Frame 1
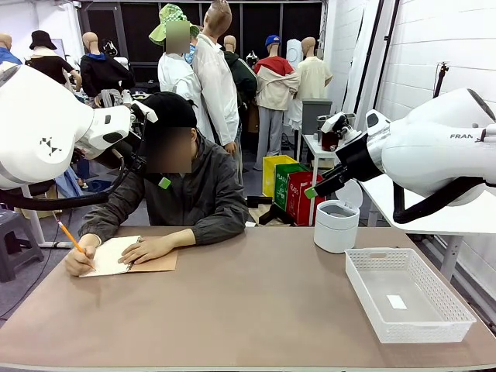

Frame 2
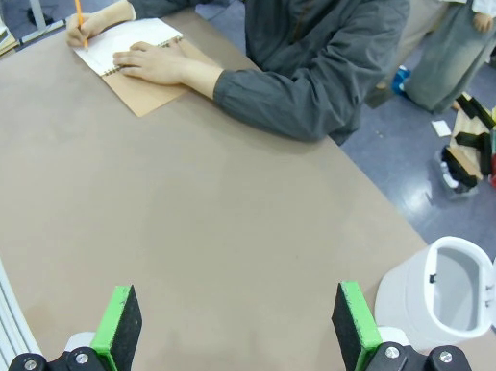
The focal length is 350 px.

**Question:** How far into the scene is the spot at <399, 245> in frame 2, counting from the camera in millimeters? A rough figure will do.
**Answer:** About 540 millimeters.

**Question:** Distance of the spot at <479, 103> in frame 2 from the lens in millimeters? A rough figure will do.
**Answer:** About 2129 millimeters.

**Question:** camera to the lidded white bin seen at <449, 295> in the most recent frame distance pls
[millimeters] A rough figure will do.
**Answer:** About 452 millimeters.

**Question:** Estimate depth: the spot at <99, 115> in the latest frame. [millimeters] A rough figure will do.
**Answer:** About 588 millimeters.

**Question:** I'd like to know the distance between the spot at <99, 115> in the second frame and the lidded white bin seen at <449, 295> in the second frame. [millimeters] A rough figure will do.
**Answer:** About 664 millimeters.

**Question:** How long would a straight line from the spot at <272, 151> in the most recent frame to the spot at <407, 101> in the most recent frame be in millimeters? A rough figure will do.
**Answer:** About 1907 millimeters.

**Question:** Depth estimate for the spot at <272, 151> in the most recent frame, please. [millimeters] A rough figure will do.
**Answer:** About 598 millimeters.

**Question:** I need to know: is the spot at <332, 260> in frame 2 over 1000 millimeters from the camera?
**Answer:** No.

